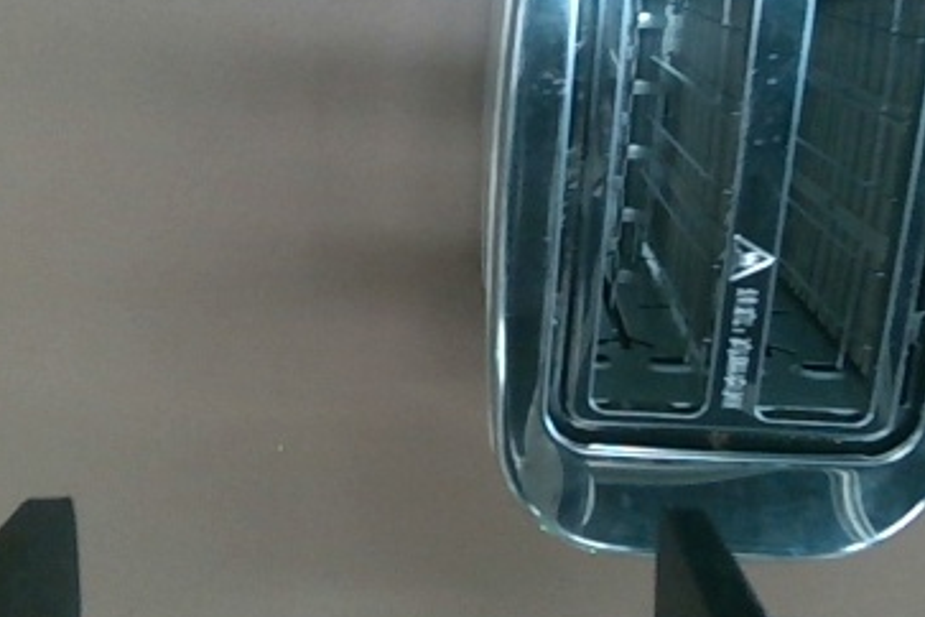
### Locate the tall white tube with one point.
no tall white tube visible

